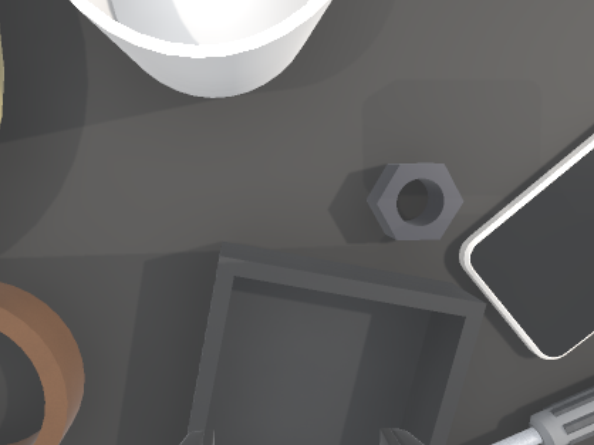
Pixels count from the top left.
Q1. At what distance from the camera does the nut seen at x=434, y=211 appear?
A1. Around 8.5 in

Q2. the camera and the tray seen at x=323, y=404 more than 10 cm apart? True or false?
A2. True

